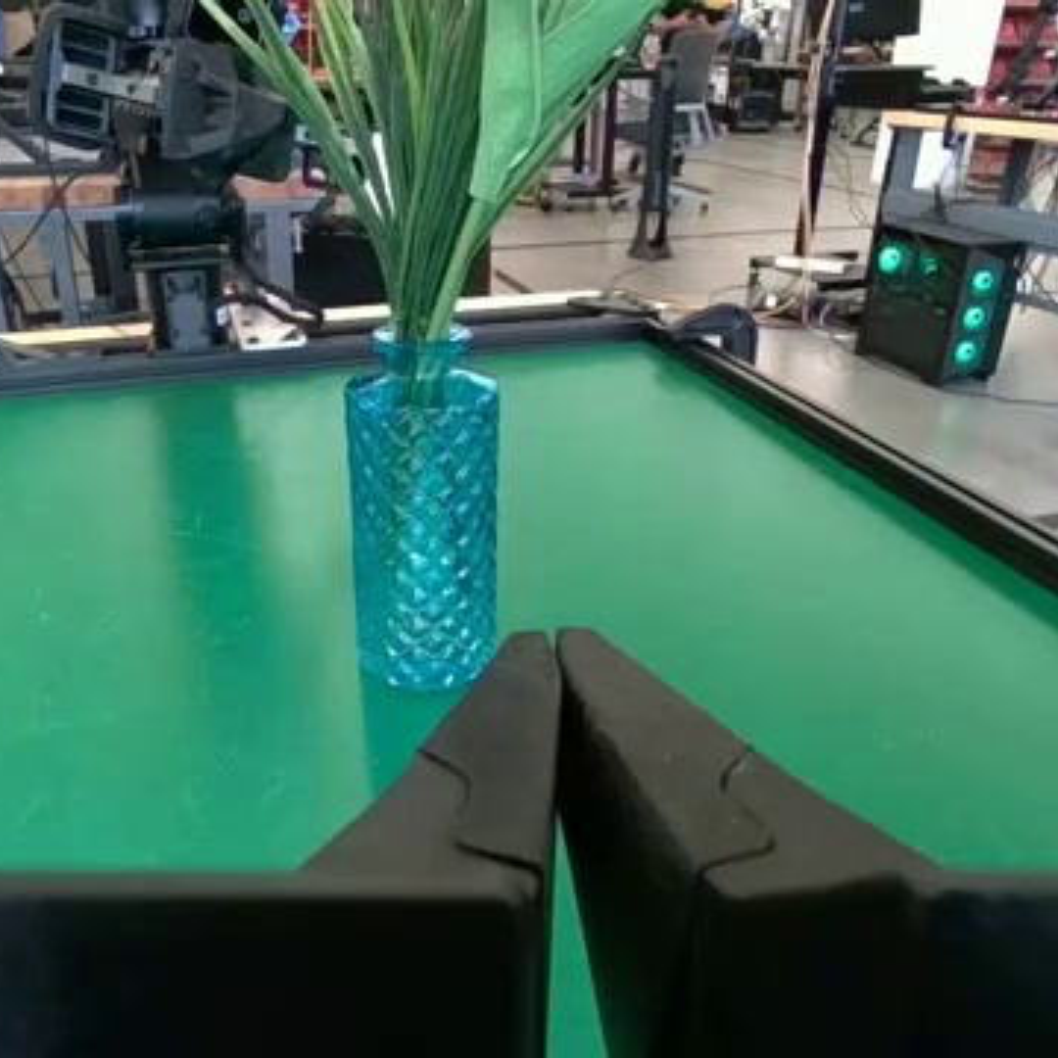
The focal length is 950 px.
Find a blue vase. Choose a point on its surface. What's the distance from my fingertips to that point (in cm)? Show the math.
Where the fingertips would meet: pixel (534, 687), depth ≈ 10.9 cm
Blue vase: pixel (421, 407), depth ≈ 32.7 cm
Forward = object depth - fingertip depth = 32.7 - 10.9 = 21.8 cm
Right of the fingertips ≈ -1.8 cm
Down from the fingertips ≈ -5.9 cm
Total distance = sqrt(forward^2 + right^2 + down^2) = sqrt(21.8^2 + (-1.8)^2 + (-5.9)^2) = 22.7 cm
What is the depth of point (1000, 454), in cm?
263.6
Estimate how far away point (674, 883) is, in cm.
6.7
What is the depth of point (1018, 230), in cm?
303.2
